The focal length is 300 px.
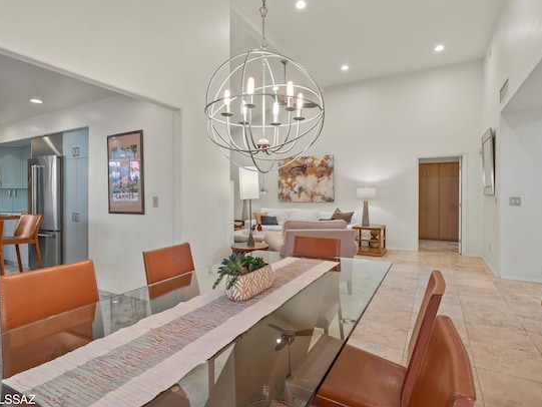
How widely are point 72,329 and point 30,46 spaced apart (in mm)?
1796

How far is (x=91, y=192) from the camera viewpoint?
405 cm

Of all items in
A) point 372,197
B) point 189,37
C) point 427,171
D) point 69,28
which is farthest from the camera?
point 427,171

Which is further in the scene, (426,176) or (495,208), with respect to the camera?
(426,176)

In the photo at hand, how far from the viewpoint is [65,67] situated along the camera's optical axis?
2.07m

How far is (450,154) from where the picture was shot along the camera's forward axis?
6228 millimetres

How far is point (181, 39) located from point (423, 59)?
5081 mm

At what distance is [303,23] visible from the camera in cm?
470

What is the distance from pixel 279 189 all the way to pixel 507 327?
5.93 metres

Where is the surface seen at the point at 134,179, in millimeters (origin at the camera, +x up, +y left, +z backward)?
(281, 1634, -3584)

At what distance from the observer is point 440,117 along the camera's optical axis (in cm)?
638

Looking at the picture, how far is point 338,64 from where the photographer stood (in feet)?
20.6

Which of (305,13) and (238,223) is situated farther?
(238,223)

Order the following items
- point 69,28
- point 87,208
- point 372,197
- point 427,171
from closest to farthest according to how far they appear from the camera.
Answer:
point 69,28, point 87,208, point 372,197, point 427,171

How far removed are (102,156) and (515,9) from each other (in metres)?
5.48

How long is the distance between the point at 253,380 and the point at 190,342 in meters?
0.26

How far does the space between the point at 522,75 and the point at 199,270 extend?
12.9 ft

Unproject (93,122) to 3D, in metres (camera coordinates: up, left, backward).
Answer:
(1.09, 2.39, -4.02)

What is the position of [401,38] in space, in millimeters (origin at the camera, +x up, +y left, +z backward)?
(2854, -2256, -5230)

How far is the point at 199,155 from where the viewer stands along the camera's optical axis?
341 cm

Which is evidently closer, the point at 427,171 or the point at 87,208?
the point at 87,208

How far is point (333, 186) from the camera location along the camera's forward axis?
7.45 m

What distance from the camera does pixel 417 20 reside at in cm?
469
